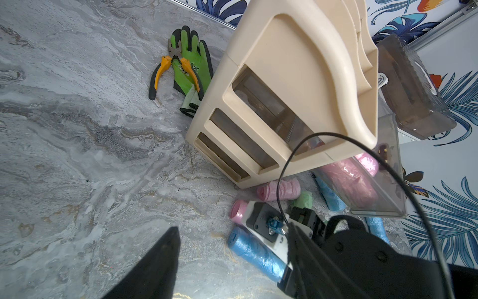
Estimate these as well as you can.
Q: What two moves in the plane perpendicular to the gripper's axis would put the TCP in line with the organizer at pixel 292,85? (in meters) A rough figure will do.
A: Right: 0.05 m, up: 0.06 m.
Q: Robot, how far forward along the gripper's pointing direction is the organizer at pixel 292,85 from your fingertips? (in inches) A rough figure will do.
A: 4 in.
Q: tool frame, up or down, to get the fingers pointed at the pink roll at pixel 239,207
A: Down.
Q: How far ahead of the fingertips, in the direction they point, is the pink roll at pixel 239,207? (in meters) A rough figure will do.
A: 0.17 m.
